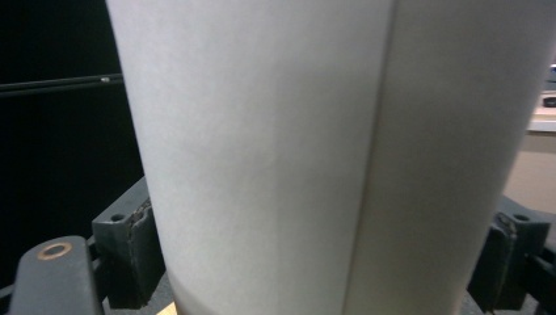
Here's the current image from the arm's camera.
<question>How far away does the spot at pixel (20,134) sit from the point where this was shot?</question>
<answer>Approximately 97.4cm</answer>
<question>Which sits in front relative to the camera, the spot at pixel (24,150) or the spot at pixel (521,193)?</question>
<answer>The spot at pixel (24,150)</answer>
<question>distance the spot at pixel (24,150) and the spot at pixel (17,169)</question>
<answer>Approximately 7.4cm</answer>
<question>the spot at pixel (84,219) or the spot at pixel (13,72) nearer to camera</question>
<answer>The spot at pixel (13,72)</answer>
<question>Work out how far the spot at pixel (17,169) is from the camera's viewpoint.</question>
<answer>Approximately 99.7cm</answer>
<question>What distance is there between the spot at pixel (84,219) and the spot at pixel (521,193)?</question>
<answer>Approximately 184.7cm</answer>
